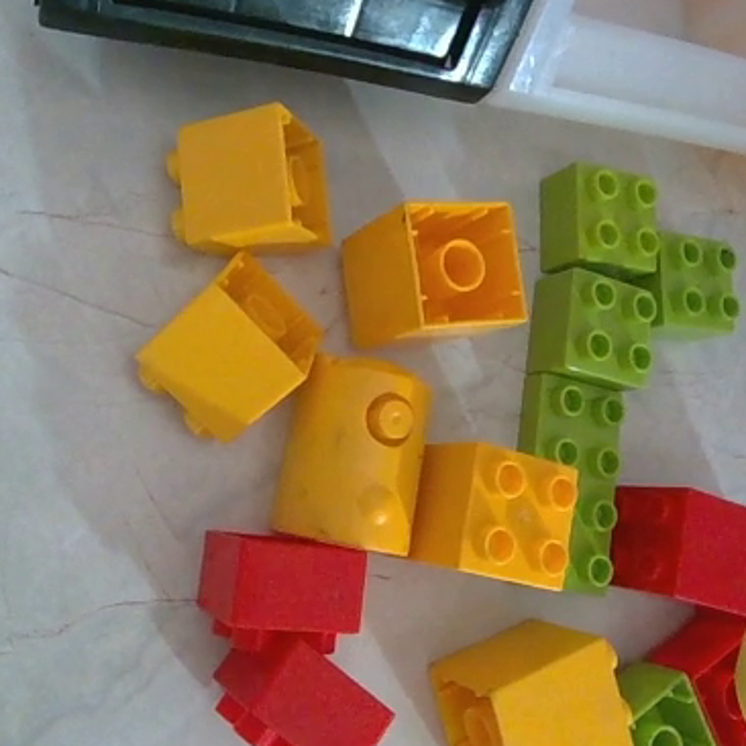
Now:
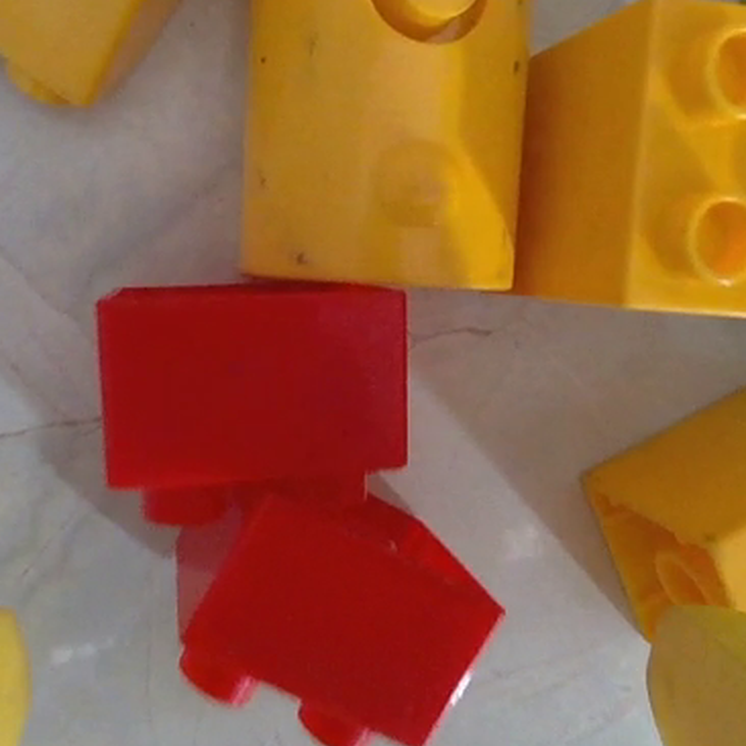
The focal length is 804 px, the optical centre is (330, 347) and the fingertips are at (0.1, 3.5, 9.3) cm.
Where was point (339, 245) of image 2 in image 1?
[340, 527]
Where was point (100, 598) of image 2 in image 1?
[165, 706]
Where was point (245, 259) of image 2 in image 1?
[288, 526]
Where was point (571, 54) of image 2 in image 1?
[442, 451]
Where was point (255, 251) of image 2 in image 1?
[298, 524]
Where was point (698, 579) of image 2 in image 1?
[485, 721]
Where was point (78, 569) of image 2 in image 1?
[156, 687]
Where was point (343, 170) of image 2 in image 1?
[345, 494]
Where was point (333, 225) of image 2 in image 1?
[339, 518]
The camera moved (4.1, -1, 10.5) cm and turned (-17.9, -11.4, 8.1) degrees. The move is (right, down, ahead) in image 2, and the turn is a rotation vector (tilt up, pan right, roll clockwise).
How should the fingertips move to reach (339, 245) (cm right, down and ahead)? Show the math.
Same point in image 1: (340, 527)
Lens distortion: small
With the camera's turn undone = (340, 527) rotated by (17.9, 11.4, -8.1) degrees = (509, 259)
Disparity in x = 509 - 339 = 170 px
Pixels from centre = 509 - 330 = 179 px
Depth = (focal length × move right - pixels from centre × move ahead) / disparity = (804 × 4.1 - 179 × 10.5) / 170 = (3296.4 - 1879.5) / 170 = 1416.9 / 170 = 8.3 cm
Right of the camera = (x - centre x) × depth / focal length = (339 - 330) × 8.3 / 804 = 0.1 cm
Down from the camera = (y - centre y) × depth / focal length = (245 - 347) × 8.3 / 804 = -1.1 cm
From the fingertips = (right, down, depth) - fingertips = (0.1, -1.1, 8.3) - (0.1, 3.5, 9.3) = (0.0, -4.6, -1.0) cm
If I closed now, would that point be between the fingertips? no
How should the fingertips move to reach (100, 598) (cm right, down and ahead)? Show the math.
Same point in image 1: (165, 706)
Lens distortion: small
With the camera's turn undone = (165, 706) rotated by (17.9, 11.4, -8.1) degrees = (365, 437)
Disparity in x = 365 - 100 = 265 px
Pixels from centre = 365 - 330 = 35 px
Depth = (focal length × move right - pixels from centre × move ahead) / disparity = (804 × 4.1 - 35 × 10.5) / 265 = (3296.4 - 367.5) / 265 = 2928.9 / 265 = 11.1 cm
Right of the camera = (x - centre x) × depth / focal length = (100 - 330) × 11.1 / 804 = -3.2 cm
Down from the camera = (y - centre y) × depth / focal length = (598 - 347) × 11.1 / 804 = 3.5 cm
From the fingertips = (right, down, depth) - fingertips = (-3.2, 3.5, 11.1) - (0.1, 3.5, 9.3) = (-3.3, 0.0, 1.8) cm
If I closed now, would that point be between the fingertips? no
